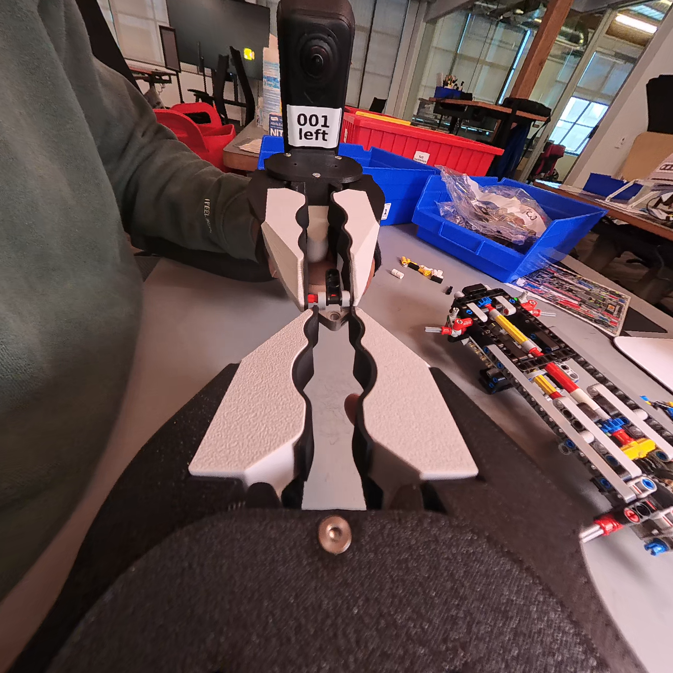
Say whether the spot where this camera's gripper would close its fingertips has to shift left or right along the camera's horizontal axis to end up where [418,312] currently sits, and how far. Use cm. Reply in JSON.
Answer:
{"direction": "right", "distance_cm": 9.7}

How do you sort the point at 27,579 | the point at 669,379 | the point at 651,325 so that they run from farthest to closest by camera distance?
the point at 651,325
the point at 669,379
the point at 27,579

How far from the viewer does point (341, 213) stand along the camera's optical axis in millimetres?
180

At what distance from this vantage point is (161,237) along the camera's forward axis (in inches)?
13.00

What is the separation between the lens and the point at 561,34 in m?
4.487

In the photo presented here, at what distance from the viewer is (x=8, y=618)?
0.111m

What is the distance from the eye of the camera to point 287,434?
7.1cm

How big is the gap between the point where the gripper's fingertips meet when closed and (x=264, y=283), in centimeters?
20.1

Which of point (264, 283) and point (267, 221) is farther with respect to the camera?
point (264, 283)

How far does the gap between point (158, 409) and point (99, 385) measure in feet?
0.119

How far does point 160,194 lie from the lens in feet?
0.979

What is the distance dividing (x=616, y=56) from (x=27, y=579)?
7.115m

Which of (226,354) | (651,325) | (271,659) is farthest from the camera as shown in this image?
(651,325)

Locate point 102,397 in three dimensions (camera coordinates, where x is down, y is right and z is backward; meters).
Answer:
(0.038, -0.145, -0.174)

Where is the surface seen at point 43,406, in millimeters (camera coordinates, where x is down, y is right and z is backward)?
(35, -146, -141)

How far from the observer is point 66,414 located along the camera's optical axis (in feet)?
0.494

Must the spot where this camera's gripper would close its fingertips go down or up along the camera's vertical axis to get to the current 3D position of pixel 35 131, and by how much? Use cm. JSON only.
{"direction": "up", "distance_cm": 11.1}

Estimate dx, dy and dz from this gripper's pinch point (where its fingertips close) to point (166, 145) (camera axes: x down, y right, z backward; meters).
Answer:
(-0.199, -0.190, -0.163)

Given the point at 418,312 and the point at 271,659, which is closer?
the point at 271,659

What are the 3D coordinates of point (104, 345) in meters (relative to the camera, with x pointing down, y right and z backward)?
(0.006, -0.157, -0.191)

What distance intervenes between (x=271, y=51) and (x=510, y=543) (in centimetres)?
125.9

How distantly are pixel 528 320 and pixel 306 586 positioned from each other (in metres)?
0.276

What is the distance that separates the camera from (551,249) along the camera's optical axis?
45.4cm

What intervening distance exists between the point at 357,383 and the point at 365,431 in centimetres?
16.3

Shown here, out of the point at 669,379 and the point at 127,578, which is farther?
the point at 669,379

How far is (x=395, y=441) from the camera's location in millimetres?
70

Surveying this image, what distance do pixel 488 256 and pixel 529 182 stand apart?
6146 millimetres
